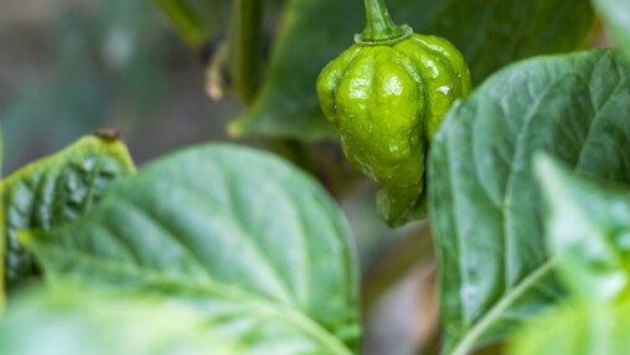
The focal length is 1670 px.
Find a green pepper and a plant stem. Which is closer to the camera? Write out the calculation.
Green pepper: pixel (392, 111), depth ≈ 36.5 cm
Plant stem: pixel (248, 13), depth ≈ 45.0 cm
Comparison: 36.5 < 45.0
Answer: green pepper
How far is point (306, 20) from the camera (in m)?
0.519
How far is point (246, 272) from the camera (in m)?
0.303
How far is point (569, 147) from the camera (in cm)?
32.3
